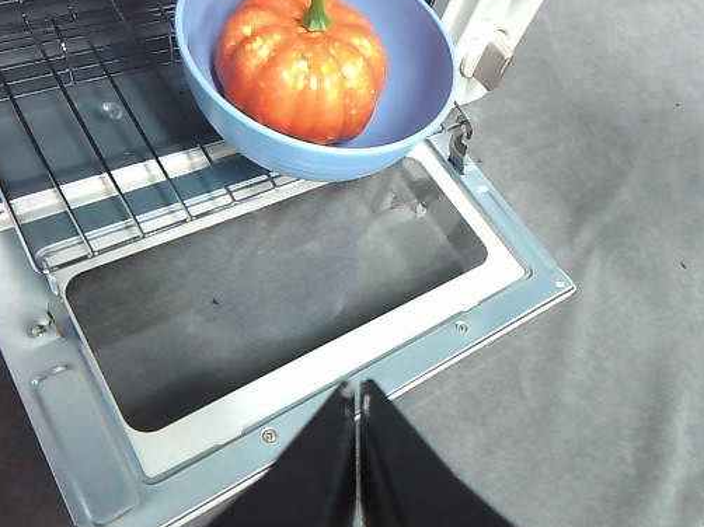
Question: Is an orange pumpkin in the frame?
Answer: yep

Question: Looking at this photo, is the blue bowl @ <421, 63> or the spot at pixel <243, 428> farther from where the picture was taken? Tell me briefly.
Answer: The blue bowl @ <421, 63> sits farther back.

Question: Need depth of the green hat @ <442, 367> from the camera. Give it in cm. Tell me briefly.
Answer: No green hat in view, so I can't say.

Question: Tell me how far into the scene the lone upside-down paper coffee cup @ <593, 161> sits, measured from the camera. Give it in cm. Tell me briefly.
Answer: This photo doesn't show any lone upside-down paper coffee cup.

